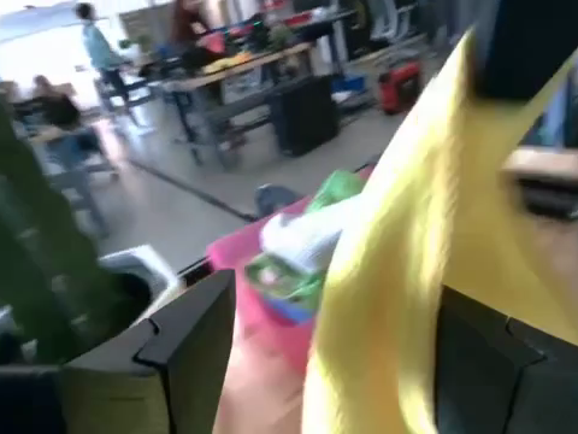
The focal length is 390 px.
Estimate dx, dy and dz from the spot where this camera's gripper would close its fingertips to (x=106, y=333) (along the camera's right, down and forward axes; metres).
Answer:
(-0.122, 0.052, 0.128)

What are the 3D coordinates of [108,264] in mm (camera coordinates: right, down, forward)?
(-126, 33, 270)

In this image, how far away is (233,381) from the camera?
1.131ft

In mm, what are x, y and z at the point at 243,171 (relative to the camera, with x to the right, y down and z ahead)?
(-396, -394, 3413)

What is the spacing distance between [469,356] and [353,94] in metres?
3.95

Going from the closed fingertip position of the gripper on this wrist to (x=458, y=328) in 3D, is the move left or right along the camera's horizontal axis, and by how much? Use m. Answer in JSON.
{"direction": "right", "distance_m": 0.024}

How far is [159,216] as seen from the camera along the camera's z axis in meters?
3.05

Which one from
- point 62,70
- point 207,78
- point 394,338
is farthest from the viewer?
point 62,70

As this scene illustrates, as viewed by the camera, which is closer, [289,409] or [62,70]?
[289,409]

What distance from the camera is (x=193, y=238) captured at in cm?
258.4

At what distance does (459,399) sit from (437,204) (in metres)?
0.04

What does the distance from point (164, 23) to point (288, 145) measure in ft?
5.51

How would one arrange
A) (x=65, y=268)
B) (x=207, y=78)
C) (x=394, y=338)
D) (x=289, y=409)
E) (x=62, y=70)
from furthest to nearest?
(x=62, y=70) → (x=207, y=78) → (x=289, y=409) → (x=65, y=268) → (x=394, y=338)

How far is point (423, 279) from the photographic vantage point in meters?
0.09

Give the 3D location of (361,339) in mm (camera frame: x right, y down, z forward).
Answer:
(17, 29, 92)

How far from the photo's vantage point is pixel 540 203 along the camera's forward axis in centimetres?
44.8

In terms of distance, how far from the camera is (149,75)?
3597 mm

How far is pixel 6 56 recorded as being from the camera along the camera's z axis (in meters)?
3.22

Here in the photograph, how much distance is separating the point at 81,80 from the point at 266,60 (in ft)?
5.73

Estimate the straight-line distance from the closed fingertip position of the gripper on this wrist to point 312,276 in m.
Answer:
0.23

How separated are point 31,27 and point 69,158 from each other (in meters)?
1.27

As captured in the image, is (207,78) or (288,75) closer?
(207,78)

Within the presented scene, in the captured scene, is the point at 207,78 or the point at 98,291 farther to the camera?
the point at 207,78

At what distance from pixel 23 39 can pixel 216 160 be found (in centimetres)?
189.0

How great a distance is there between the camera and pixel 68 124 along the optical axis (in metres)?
3.10

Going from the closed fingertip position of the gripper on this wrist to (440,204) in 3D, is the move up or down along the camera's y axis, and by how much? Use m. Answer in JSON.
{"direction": "up", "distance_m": 0.023}

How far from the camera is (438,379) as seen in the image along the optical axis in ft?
0.27
